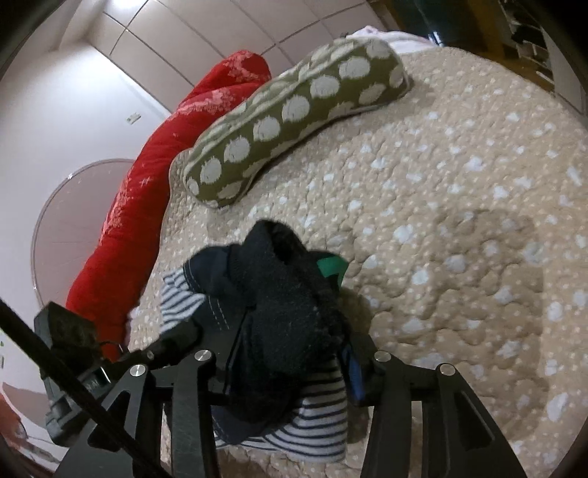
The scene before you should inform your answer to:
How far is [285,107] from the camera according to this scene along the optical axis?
0.253 m

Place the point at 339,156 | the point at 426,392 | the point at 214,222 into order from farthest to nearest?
the point at 214,222, the point at 339,156, the point at 426,392

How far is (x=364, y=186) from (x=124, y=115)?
2267 millimetres

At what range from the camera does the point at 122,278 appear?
42.1cm

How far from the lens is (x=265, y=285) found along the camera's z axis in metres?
0.108

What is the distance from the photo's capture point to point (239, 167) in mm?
303

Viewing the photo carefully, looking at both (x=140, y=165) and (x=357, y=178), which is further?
(x=140, y=165)

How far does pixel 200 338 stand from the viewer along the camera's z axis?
0.442 feet

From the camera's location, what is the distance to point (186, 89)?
158.7cm

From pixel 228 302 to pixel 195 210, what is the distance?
16.96 inches

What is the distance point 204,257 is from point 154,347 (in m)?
0.072

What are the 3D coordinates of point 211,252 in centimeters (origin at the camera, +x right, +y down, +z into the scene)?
(-5.4, 0.0, 14.9)

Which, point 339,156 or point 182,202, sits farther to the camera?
point 182,202

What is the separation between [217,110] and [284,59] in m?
1.333

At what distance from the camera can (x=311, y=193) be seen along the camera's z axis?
0.242 metres

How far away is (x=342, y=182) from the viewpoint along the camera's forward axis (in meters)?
0.221

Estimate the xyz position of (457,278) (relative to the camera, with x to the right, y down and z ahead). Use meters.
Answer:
(0.103, 0.016, 0.110)

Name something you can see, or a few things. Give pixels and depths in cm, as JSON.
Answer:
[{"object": "beige dotted bedspread", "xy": [459, 221], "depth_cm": 12.4}]
